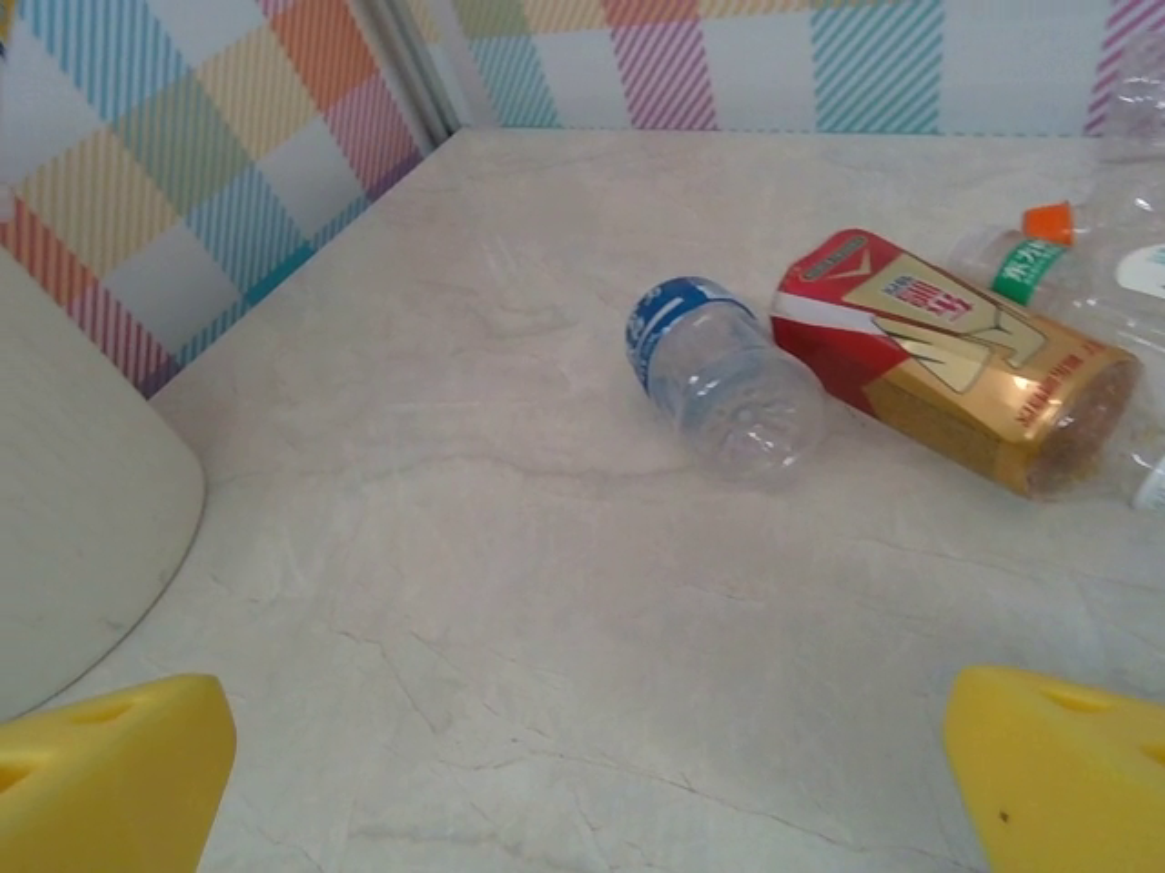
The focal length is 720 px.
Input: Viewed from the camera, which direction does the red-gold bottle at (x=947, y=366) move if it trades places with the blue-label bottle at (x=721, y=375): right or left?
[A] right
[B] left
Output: [B] left
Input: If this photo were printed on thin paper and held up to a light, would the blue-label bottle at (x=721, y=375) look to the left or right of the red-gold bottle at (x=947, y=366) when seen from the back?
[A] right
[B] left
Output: [A] right
